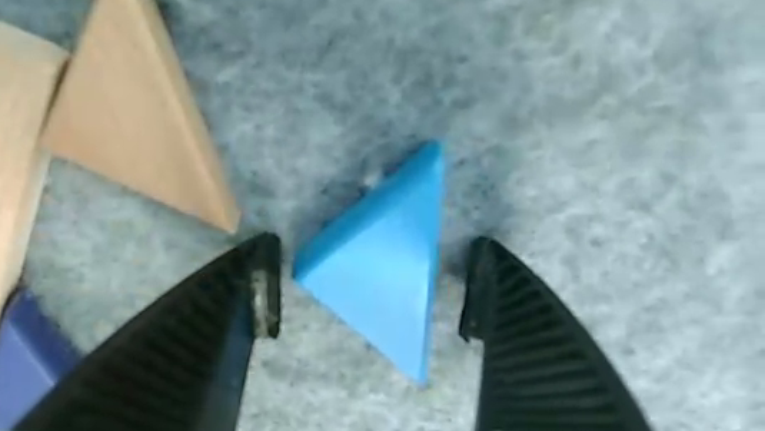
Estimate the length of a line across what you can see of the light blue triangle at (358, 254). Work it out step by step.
True size ≈ 2.5 cm
Edges: (300, 248), (439, 263)
Size in the image = √((439 - 300)² + (263 - 248)²) = 140 px
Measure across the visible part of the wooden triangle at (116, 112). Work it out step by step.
True size ≈ 2.4 cm
Edges: (45, 142), (187, 83)
Size in the image = √((187 - 45)² + (142 - 83)²) = 154 px
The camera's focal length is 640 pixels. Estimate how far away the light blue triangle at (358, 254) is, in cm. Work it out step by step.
Depth = focal length · true size / size in the image = 640 · 2.5 / 140 = 11.4 cm
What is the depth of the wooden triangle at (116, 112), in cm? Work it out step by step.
Depth = focal length · true size / size in the image = 640 · 2.4 / 154 = 10.0 cm
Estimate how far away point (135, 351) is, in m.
0.090
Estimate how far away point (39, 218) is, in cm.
11.9
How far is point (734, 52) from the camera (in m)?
0.099
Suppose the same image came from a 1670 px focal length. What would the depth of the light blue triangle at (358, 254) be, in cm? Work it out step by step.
Depth = focal length · true size / size in the image = 1670 · 2.5 / 140 = 29.8 cm
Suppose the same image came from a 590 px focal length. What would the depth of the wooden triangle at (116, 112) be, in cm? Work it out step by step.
Depth = focal length · true size / size in the image = 590 · 2.4 / 154 = 9.2 cm
